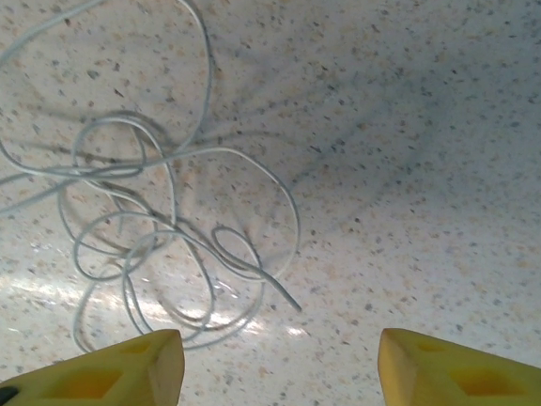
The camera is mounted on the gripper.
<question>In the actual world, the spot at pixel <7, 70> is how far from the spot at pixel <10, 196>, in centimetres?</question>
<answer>~5.1 cm</answer>
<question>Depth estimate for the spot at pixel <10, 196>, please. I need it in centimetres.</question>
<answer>Roughly 15.5 cm.</answer>
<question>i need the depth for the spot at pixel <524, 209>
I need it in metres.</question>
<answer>The spot at pixel <524, 209> sits about 0.175 m away.</answer>
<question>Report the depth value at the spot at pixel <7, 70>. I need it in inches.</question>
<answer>Maybe 5.8 in.</answer>
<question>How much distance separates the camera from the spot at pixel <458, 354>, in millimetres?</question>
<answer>About 73 mm.</answer>
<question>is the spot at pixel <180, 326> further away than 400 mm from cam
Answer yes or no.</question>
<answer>no</answer>
